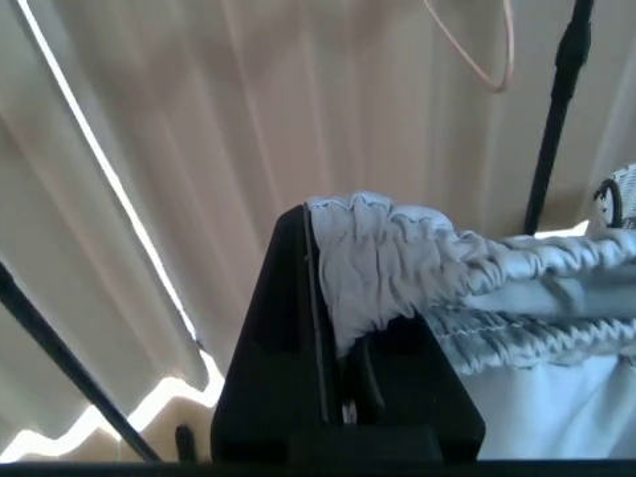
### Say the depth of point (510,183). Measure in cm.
109.9 centimeters.

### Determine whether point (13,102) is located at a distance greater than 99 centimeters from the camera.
No.

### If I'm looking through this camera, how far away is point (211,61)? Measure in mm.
662 millimeters.

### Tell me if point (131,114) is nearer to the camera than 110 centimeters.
Yes.

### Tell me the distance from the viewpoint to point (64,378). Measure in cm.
93.9 centimeters.

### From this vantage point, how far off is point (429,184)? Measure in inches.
39.1 inches.

